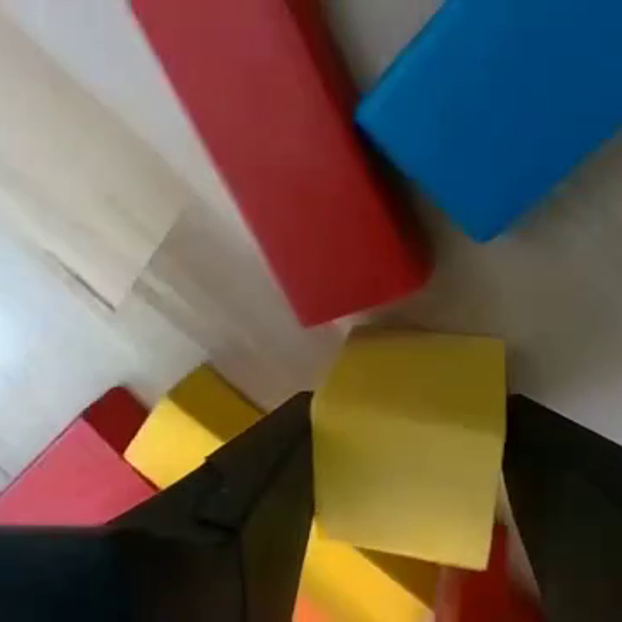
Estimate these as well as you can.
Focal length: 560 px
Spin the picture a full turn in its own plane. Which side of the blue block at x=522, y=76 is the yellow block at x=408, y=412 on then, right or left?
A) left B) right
A
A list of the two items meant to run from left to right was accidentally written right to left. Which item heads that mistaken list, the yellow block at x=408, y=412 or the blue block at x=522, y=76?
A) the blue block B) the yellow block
A
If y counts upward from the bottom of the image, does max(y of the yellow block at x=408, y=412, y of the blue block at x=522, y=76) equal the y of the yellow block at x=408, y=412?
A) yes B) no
B
